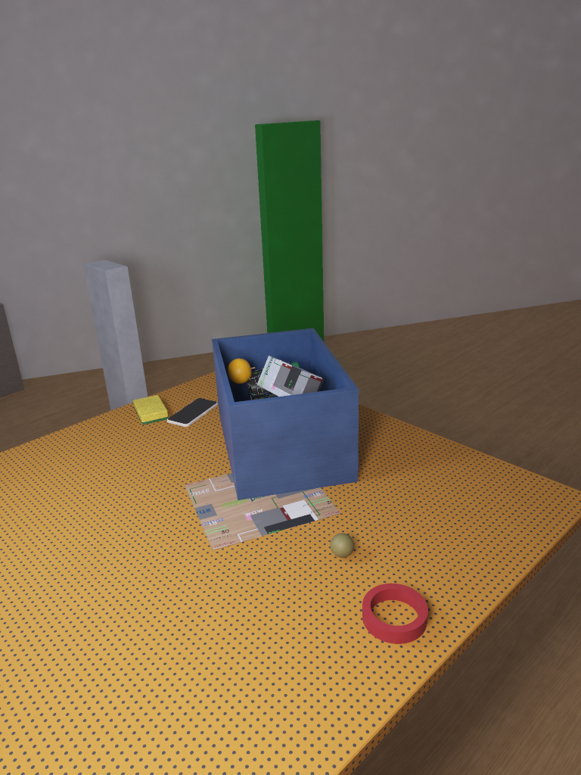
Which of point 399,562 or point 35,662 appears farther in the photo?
point 399,562

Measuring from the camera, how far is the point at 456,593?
0.990 m

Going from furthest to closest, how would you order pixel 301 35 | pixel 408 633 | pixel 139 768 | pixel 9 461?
1. pixel 301 35
2. pixel 9 461
3. pixel 408 633
4. pixel 139 768

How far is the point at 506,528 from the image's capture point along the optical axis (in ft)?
3.719

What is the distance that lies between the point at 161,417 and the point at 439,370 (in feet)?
7.831

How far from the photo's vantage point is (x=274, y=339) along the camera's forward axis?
1.514 m

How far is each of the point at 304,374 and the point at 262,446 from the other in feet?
0.612

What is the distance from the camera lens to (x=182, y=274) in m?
3.768

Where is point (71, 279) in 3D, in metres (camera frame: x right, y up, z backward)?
(-1.308, 0.644, -3.590)

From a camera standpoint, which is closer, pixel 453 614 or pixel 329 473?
pixel 453 614

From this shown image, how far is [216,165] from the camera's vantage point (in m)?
3.569

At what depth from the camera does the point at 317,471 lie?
1.259m

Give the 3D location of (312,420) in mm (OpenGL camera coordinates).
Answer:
(45, -66, -1206)

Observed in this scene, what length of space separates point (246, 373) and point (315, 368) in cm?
19.9

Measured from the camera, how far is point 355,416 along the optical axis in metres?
1.223

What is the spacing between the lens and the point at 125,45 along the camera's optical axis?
125.93 inches

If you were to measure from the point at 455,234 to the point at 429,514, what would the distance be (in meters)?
3.411
